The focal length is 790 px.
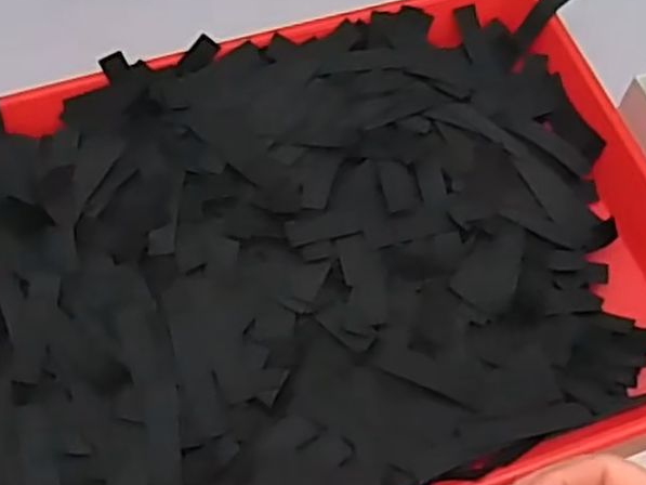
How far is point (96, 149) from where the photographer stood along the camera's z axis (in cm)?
47.5

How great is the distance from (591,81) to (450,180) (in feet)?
0.374

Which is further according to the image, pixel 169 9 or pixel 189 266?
pixel 169 9

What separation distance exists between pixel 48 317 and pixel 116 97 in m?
0.140

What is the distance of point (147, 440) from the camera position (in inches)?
15.17

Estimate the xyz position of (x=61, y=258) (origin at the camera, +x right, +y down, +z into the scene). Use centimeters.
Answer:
(-14.4, 0.9, 44.0)

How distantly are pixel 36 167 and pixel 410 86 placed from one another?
0.758ft

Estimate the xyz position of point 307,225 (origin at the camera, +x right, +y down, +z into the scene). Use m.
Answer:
(-0.008, -0.009, 0.432)

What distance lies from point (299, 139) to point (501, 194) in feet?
0.401

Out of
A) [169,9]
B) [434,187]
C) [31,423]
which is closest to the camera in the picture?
[31,423]

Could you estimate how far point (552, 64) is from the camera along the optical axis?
502 mm

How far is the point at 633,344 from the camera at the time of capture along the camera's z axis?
42.6cm

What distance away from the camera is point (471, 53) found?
0.521 metres

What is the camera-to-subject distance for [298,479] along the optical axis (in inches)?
15.06

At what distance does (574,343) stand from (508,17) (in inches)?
8.92

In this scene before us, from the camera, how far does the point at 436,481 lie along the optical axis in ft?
1.245

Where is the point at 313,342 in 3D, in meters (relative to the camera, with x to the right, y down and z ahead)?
(-0.005, 0.052, 0.411)

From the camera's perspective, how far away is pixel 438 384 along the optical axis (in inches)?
16.14

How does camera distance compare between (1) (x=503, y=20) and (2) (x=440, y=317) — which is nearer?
(2) (x=440, y=317)

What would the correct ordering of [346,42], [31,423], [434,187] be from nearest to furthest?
[31,423], [434,187], [346,42]

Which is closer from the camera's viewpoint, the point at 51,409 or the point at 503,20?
the point at 51,409

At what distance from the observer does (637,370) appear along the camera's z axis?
1.390ft

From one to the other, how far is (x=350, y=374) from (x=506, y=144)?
0.593 feet
